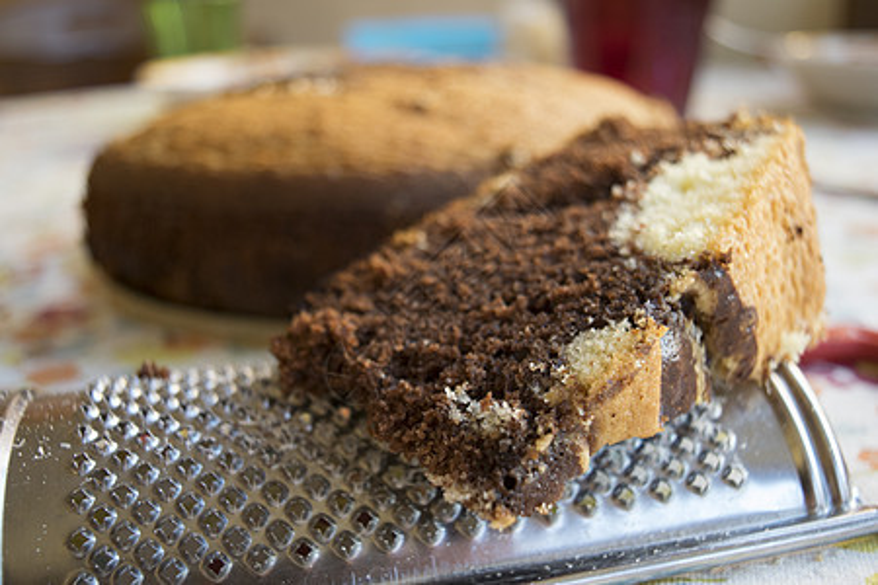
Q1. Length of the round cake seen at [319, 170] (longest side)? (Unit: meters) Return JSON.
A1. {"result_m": 0.220}

